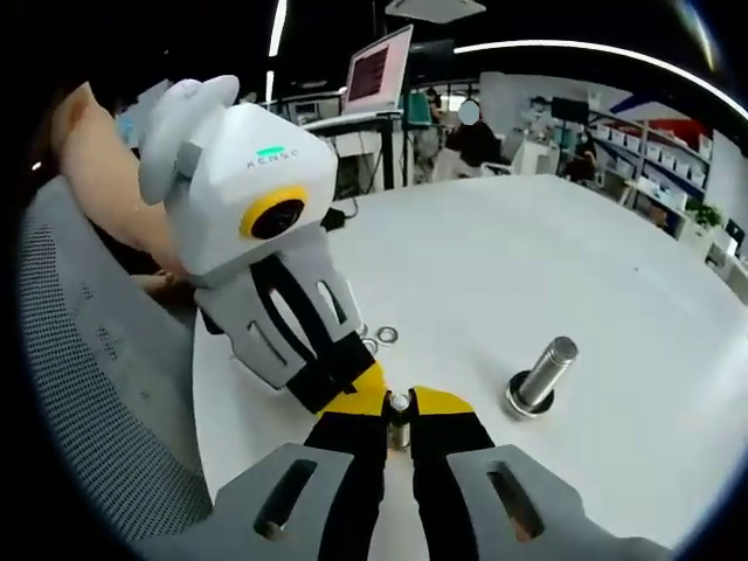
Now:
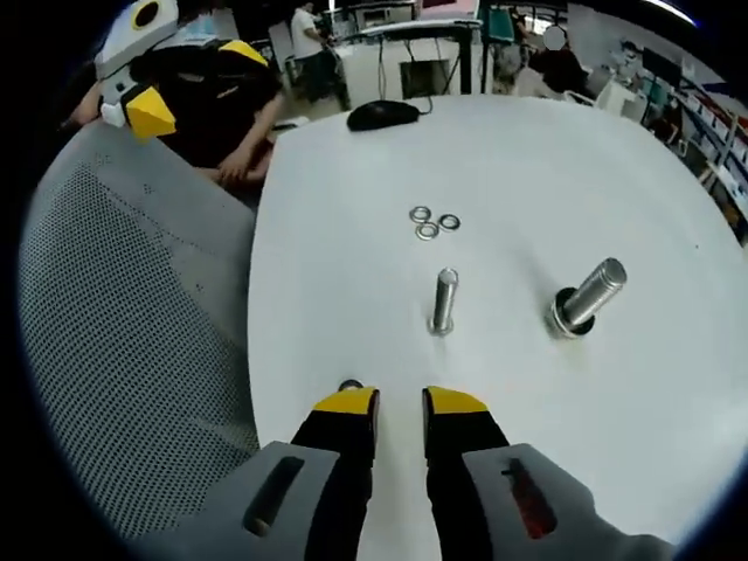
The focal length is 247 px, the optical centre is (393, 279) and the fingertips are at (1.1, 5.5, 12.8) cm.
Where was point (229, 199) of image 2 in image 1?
[165, 314]
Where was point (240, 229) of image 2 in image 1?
[179, 347]
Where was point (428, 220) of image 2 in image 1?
[365, 336]
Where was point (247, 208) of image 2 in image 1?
[183, 327]
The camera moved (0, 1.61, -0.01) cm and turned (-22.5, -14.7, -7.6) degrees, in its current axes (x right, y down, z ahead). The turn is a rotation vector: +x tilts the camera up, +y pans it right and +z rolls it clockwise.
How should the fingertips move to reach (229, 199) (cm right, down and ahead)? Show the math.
In image 1: (165, 314)
Lens distortion: too large to triangulate
Depth ≈ 21.8 cm
Right of the camera ≈ -18.1 cm
Down from the camera ≈ -8.8 cm
From the fingertips = (right, down, depth) − fingertips = (-18.1, -8.8, 21.8) − (1.1, 5.5, 12.8) = (-19.2, -14.3, 9.0) cm
Between the fingers? no
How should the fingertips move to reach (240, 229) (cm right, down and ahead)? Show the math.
In image 1: (179, 347)
Lens distortion: too large to triangulate
Depth ≈ 22.6 cm
Right of the camera ≈ -16.6 cm
Down from the camera ≈ -5.3 cm
From the fingertips = (right, down, depth) − fingertips = (-16.6, -5.3, 22.6) − (1.1, 5.5, 12.8) = (-17.7, -10.8, 9.8) cm
Between the fingers? no
